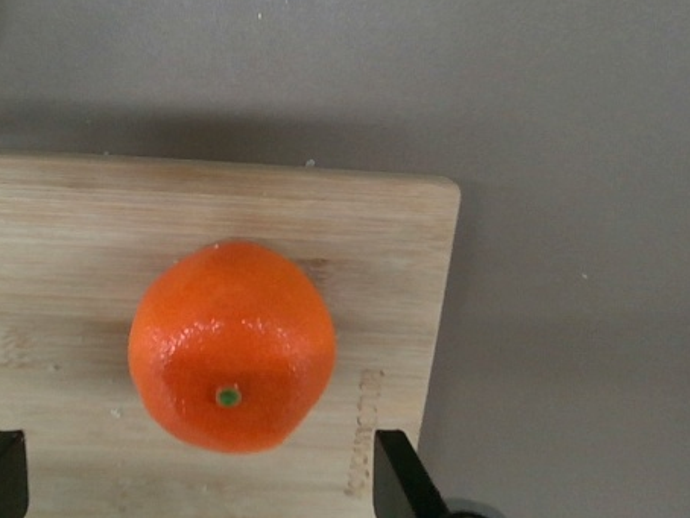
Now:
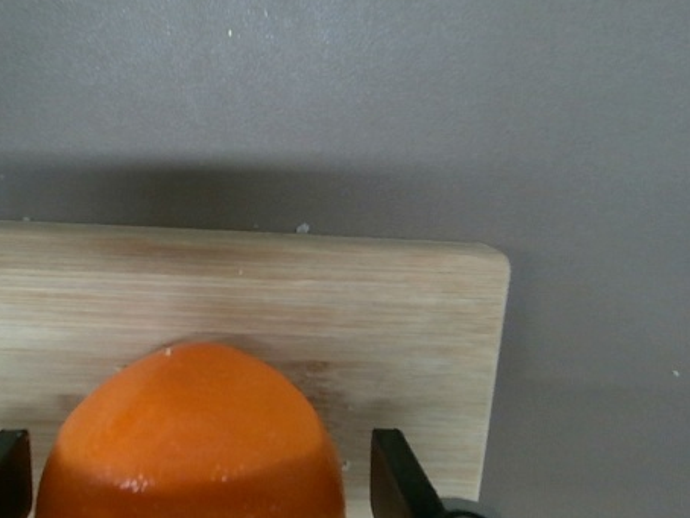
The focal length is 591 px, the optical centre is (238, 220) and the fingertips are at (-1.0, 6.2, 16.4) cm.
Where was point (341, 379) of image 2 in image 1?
[335, 272]
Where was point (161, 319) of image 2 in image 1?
[207, 227]
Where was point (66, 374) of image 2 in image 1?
[138, 265]
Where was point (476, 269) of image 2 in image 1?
[435, 194]
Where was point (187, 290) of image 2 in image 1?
[226, 206]
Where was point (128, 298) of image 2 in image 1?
[183, 211]
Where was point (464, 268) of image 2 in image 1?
[426, 193]
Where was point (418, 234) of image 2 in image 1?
[395, 169]
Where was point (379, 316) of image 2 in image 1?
[363, 227]
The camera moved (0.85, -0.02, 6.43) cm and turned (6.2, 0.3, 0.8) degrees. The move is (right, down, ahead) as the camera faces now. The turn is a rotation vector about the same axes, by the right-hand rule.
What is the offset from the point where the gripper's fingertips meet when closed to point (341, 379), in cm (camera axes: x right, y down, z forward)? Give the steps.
Match in image 1: (335, 272)
Lens distortion: small
Without the rotation = (335, 272) rotated by (-6.2, -0.3, -0.8) degrees = (334, 336)
Parallax in y = 336 - 379 = -43 px
Pixels from centre = 336 - 220 = 116 px
Depth = (focal length * move down - pixels from centre * move ahead) / parallax = (591 * (-0.02) - 116 * 6.43) / (-43) = (-11.82 - 745.88) / (-43) = -757.7 / (-43) = 17.6 cm
Right of the camera = (x - centre x) * depth / focal length = (341 - 238) * 17.6 / 591 = 3.1 cm
Down from the camera = (y - centre y) * depth / focal length = (379 - 220) * 17.6 / 591 = 4.7 cm
From the fingertips = (right, down, depth) - fingertips = (3.1, 4.7, 17.6) - (-1.0, 6.2, 16.4) = (4.1, -1.5, 1.2) cm
Between the fingers? maybe
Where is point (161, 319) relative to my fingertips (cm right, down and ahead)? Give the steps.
Match in image 1: (207, 227)
Lens distortion: small
Without the rotation = (207, 227) rotated by (-6.2, -0.3, -0.8) degrees = (204, 292)
Parallax in x = 204 - 161 = 43 px
Pixels from centre = 204 - 238 = -34 px
Depth = (focal length * move right - pixels from centre * move ahead) / parallax = (591 * 0.85 - (-34) * 6.43) / 43 = (502.35 - (-218.62)) / 43 = 720.97 / 43 = 16.8 cm
Right of the camera = (x - centre x) * depth / focal length = (161 - 238) * 16.8 / 591 = -2.2 cm
Down from the camera = (y - centre y) * depth / focal length = (319 - 220) * 16.8 / 591 = 2.8 cm
From the fingertips = (right, down, depth) - fingertips = (-2.2, 2.8, 16.8) - (-1.0, 6.2, 16.4) = (-1.2, -3.4, 0.4) cm
Between the fingers? no
